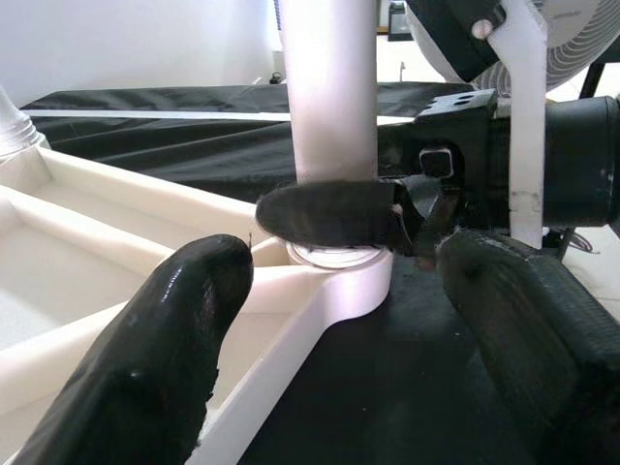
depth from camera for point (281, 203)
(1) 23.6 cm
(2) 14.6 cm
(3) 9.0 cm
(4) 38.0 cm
(2)

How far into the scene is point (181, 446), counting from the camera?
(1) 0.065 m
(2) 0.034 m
(1)

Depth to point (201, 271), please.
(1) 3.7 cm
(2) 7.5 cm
(2)

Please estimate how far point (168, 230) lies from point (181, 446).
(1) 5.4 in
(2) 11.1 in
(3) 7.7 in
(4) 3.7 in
(3)

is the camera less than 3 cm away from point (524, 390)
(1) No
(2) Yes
(1)

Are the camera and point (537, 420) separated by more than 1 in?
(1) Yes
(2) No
(1)

